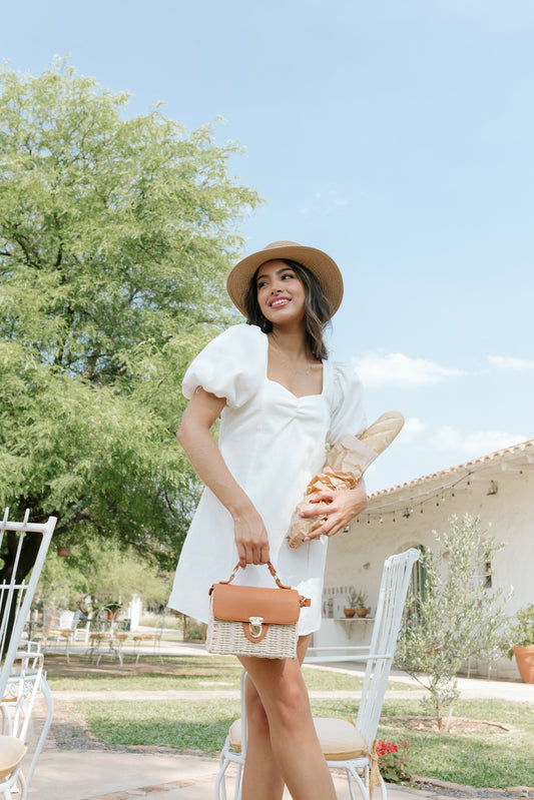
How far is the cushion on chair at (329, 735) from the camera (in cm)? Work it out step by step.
Edges: (229, 732), (367, 743)
True size ≈ 34.1 cm
Apparent size = √((367 - 229)² + (743 - 732)²) = 138 px
Focal length ≈ 720 px
Depth = focal length × true size / apparent size = 720 × 34.1 / 138 = 177.9 cm
